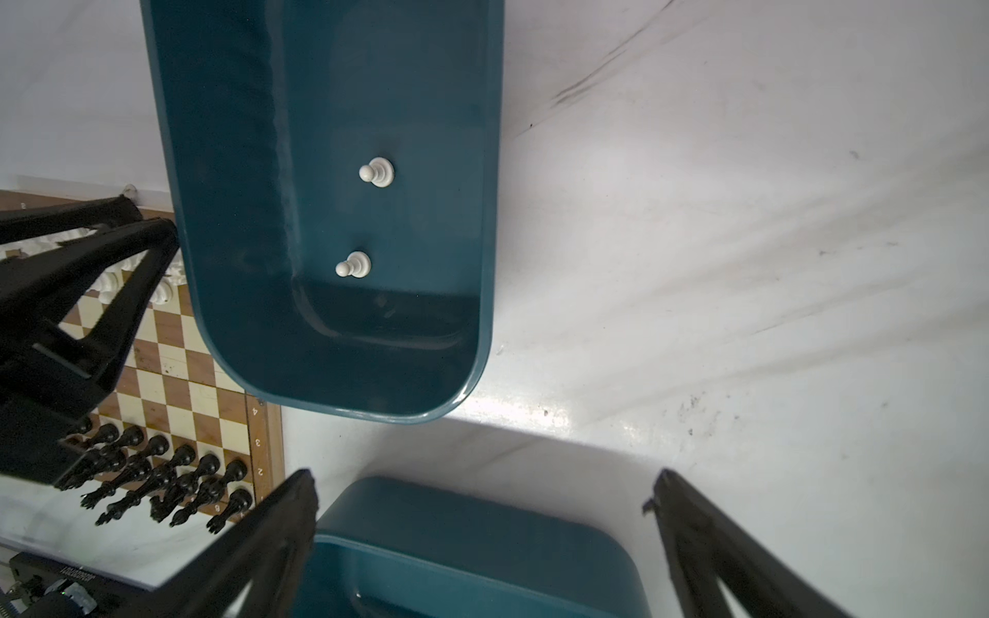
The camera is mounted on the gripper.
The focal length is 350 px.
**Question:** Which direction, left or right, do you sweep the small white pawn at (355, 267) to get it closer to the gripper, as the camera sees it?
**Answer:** Right

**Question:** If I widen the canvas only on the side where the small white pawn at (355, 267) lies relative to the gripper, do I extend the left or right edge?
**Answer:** Left

